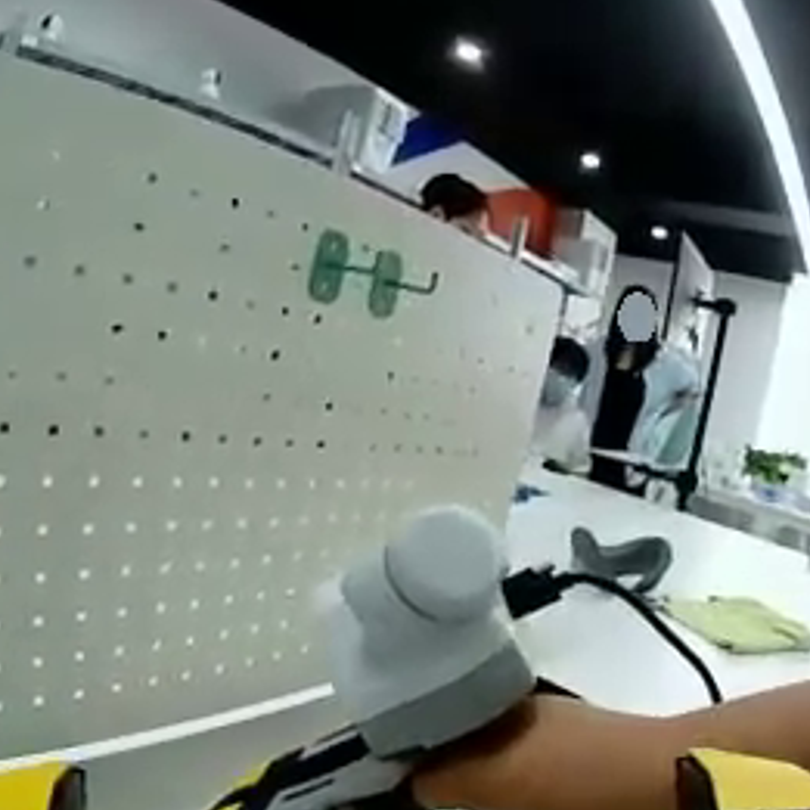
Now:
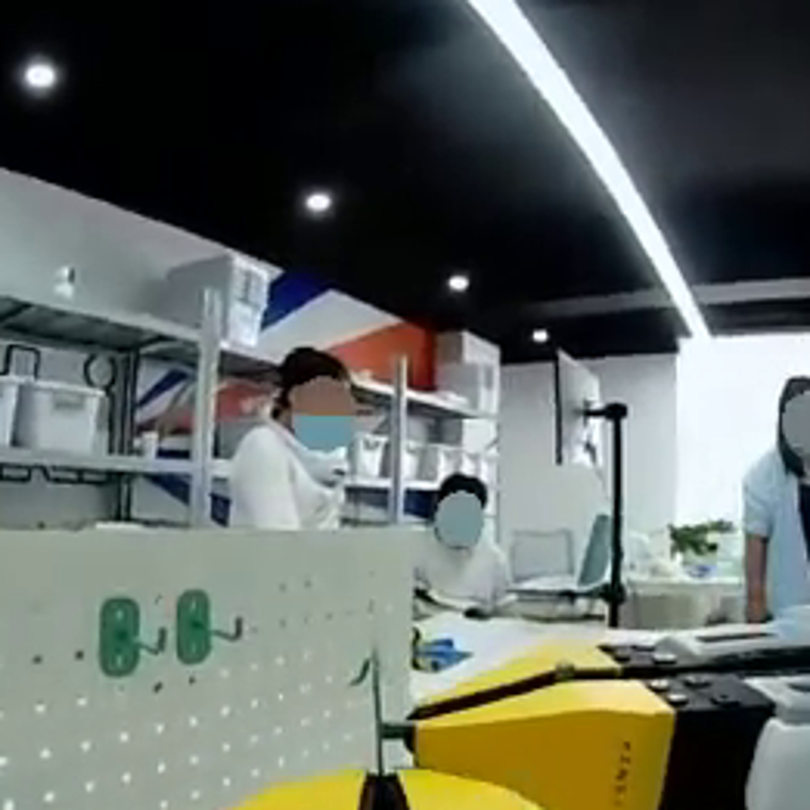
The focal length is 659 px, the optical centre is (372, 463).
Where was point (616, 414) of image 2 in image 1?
[724, 309]
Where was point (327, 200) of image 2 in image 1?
[477, 52]
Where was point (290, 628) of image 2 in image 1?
[455, 324]
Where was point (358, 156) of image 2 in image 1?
[514, 17]
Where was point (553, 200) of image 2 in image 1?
[699, 102]
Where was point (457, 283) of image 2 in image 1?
[590, 161]
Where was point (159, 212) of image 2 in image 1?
[308, 36]
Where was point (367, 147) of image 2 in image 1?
[525, 10]
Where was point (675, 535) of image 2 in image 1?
[749, 456]
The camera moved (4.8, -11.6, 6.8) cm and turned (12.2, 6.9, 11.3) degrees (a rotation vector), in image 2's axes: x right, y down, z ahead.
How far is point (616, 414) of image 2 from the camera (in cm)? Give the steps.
Match in image 1: (724, 309)
Lens distortion: too large to triangulate
Estimated depth ≈ 215.5 cm
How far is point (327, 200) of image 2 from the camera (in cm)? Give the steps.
Match in image 1: (477, 52)
Lens distortion: too large to triangulate
Estimated depth ≈ 362.2 cm
